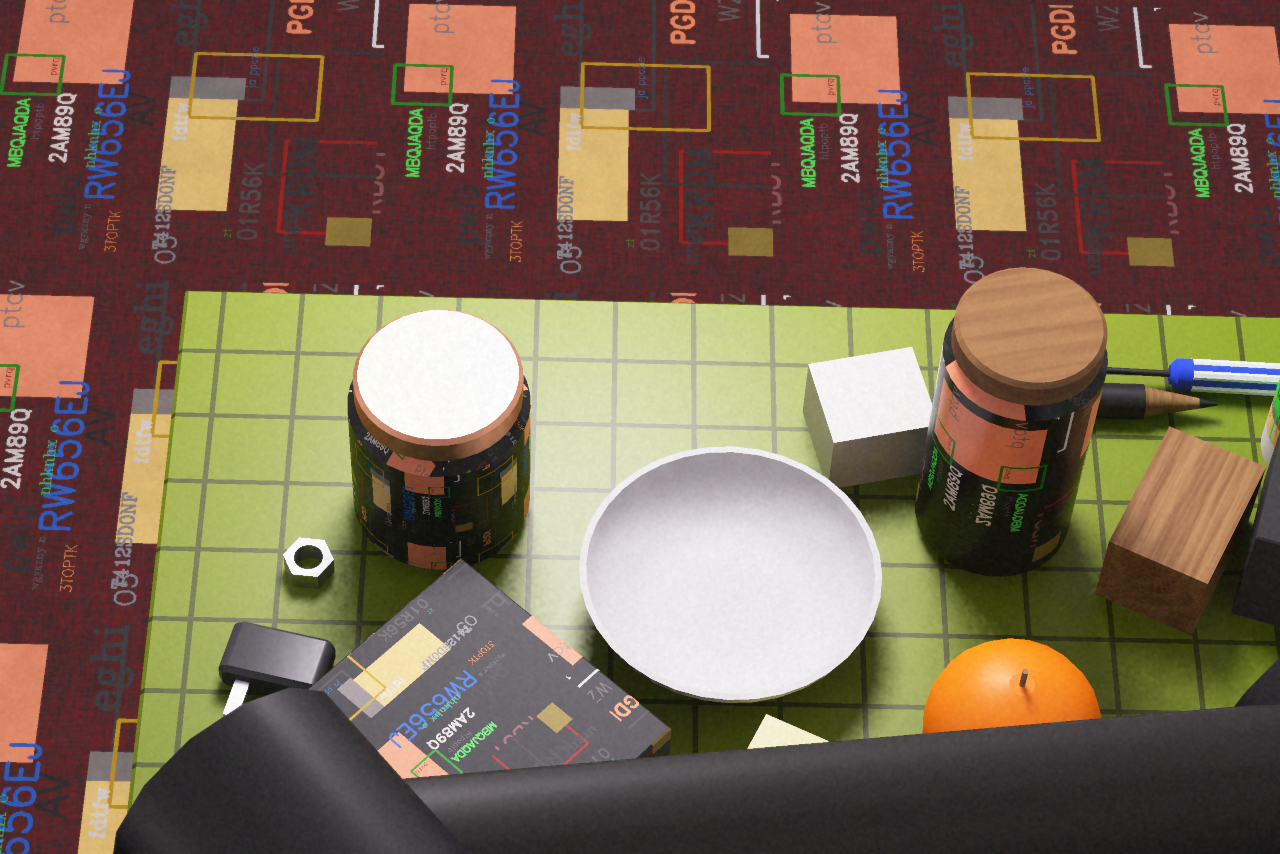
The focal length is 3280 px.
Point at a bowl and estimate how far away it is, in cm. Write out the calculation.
Location: (730, 574)
Edges: (580, 575), (881, 575)
Apparent size = 881 − 580 = 301 px
Real size ≈ 12.9 cm
Distance = focal length × real size ÷ apparent size = 3280 × 12.9 ÷ 301 = 140.6 cm
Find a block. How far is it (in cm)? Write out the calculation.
Location: (867, 416)
Edges: (858, 356), (879, 480)
Apparent size = √((879 − 858)² + (480 − 356)²) = 126 px
Real size ≈ 5.6 cm
Distance = focal length × real size ÷ apparent size = 3280 × 5.6 ÷ 126 = 145.8 cm
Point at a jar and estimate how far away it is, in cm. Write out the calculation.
Location: (439, 439)
Edges: (432, 310), (450, 566)
Apparent size = √((450 − 432)² + (566 − 310)²) = 257 px
Real size ≈ 11.4 cm
Distance = focal length × real size ÷ apparent size = 3280 × 11.4 ÷ 257 = 145.5 cm
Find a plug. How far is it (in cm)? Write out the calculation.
Location: (271, 661)
Edges: (219, 673), (323, 639)
Apparent size = √((323 − 219)² + (673 − 639)²) = 109 px
Real size ≈ 4.6 cm
Distance = focal length × real size ÷ apparent size = 3280 × 4.6 ÷ 109 = 138.4 cm
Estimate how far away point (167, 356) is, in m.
2.419
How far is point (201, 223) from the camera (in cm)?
249.4
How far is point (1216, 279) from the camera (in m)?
2.493
